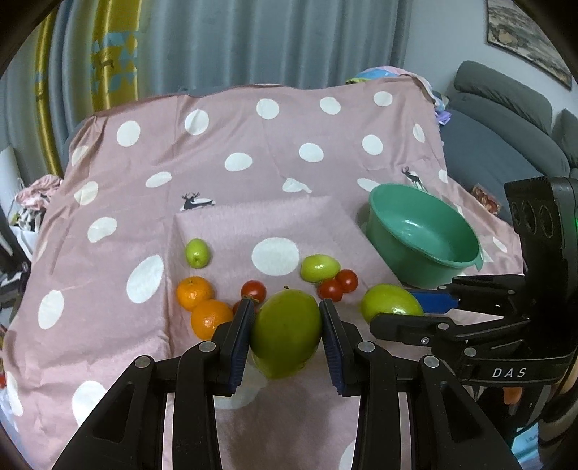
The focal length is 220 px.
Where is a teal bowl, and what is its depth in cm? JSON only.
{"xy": [415, 260], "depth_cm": 24.3}
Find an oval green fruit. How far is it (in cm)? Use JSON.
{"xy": [319, 267], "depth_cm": 27.0}
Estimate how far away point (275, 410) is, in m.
0.151
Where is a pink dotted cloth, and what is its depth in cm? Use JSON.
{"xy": [253, 162], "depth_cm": 51.2}
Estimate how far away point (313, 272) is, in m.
0.271
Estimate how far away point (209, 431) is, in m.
0.041
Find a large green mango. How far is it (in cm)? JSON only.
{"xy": [285, 339], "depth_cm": 9.1}
